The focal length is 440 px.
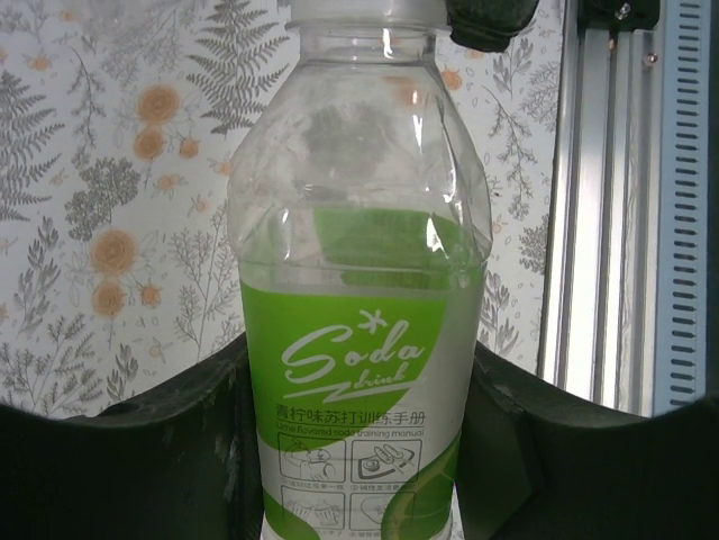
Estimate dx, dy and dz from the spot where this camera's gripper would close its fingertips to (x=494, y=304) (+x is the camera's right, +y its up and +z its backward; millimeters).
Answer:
(117, -9, -222)

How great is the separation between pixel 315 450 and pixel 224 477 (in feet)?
0.063

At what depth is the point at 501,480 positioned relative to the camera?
76mm

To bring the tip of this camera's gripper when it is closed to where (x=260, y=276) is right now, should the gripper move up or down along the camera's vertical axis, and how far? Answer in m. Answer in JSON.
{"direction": "up", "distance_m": 0.018}

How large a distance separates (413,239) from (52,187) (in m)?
0.446

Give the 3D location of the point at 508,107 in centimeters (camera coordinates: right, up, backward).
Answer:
(14.1, 15.0, -40.2)

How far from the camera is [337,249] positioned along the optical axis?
8.0cm

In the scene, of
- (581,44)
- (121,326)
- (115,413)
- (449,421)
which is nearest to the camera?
(115,413)

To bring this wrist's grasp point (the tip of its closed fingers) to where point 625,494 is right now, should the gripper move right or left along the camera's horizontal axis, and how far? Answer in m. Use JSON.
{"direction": "right", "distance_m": 0.027}

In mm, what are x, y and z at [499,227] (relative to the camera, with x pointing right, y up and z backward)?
(125, 37, -382)

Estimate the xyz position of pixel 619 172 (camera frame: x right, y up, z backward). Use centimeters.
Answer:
(23.5, 8.7, -38.7)

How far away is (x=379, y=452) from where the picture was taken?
9.3 centimetres

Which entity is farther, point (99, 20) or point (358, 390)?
point (99, 20)

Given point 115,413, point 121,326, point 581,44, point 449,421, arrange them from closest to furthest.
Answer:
point 115,413 < point 449,421 < point 121,326 < point 581,44

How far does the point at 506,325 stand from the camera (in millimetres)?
368

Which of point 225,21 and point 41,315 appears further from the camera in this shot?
point 225,21

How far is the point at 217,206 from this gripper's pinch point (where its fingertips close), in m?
0.288

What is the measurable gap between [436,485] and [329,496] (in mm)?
24

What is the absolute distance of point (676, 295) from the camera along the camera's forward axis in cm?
36.7

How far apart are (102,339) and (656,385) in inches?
18.39

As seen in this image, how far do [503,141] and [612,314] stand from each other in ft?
0.579

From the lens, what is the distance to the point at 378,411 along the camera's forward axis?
0.088m

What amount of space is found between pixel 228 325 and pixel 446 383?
31.5cm

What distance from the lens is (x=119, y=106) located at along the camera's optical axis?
0.419 m

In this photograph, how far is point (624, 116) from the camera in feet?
1.299

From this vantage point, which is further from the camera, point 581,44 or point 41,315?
point 581,44

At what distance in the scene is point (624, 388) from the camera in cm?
35.5
